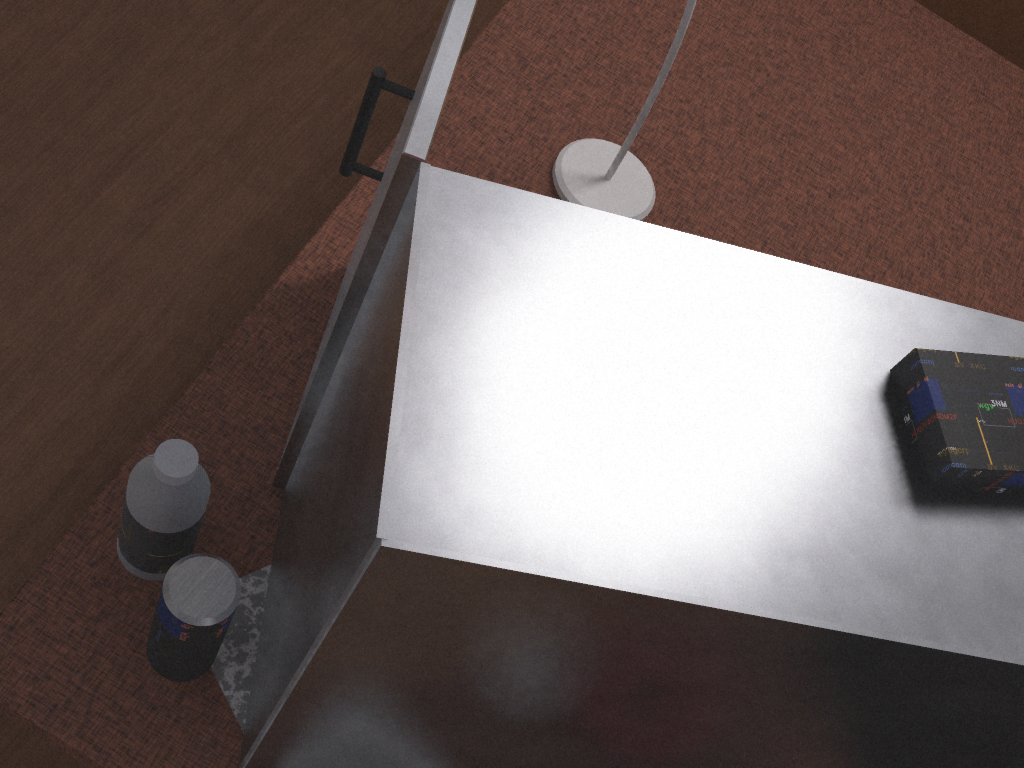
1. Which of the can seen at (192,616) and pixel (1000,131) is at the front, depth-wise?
can seen at (192,616)
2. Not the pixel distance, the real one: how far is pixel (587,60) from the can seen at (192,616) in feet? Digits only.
2.8
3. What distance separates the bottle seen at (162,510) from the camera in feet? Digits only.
3.0
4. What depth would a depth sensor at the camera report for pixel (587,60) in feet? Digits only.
4.8
